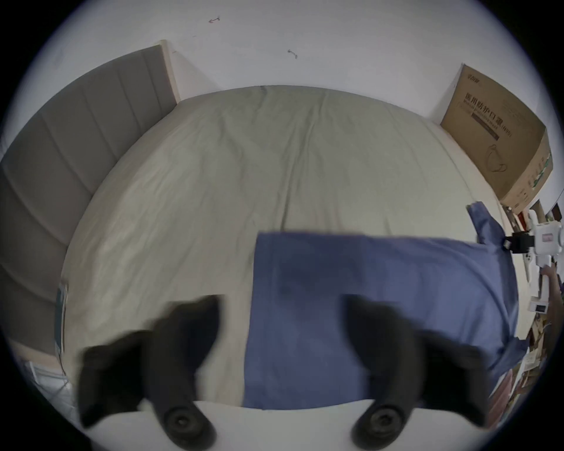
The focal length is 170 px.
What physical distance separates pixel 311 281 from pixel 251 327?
77mm

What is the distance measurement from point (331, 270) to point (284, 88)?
72.2 cm

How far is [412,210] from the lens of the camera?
0.217 meters

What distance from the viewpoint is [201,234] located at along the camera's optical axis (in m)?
0.196

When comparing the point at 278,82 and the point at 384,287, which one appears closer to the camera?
the point at 384,287

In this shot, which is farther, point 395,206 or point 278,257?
point 395,206

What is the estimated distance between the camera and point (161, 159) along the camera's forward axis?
295 mm

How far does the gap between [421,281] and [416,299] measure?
0.087 feet

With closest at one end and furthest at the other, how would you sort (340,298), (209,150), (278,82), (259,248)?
1. (340,298)
2. (259,248)
3. (209,150)
4. (278,82)

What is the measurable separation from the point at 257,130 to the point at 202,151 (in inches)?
5.06

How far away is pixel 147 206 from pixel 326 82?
2.738 ft

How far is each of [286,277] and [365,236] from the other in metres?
0.110

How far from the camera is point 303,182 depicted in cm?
24.0

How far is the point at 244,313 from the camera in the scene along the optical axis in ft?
0.490

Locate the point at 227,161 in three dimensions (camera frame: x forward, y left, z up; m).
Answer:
(0.269, 0.096, 0.112)

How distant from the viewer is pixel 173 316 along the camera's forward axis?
2.51 inches

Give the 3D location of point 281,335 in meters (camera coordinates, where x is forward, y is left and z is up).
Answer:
(0.137, 0.001, -0.104)

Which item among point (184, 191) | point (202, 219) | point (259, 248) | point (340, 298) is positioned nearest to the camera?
point (340, 298)

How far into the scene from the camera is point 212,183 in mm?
243

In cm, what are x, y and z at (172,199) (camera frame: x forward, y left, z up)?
(22.9, 17.6, 4.2)

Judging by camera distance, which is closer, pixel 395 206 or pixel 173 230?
pixel 173 230

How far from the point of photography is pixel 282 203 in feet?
0.721

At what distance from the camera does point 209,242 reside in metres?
0.190
